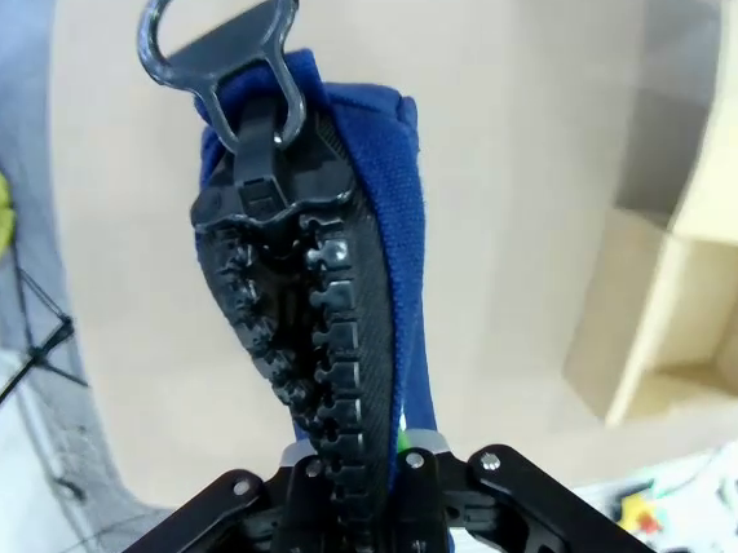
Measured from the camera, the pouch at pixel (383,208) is 4 in away.
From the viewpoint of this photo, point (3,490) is 45 in away.
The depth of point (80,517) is 60 in.
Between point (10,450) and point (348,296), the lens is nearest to point (348,296).
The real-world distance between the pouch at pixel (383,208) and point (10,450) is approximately 71 in.
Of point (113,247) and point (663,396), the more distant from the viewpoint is point (663,396).
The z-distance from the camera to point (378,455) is 4 in.
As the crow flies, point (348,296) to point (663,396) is 18 in.
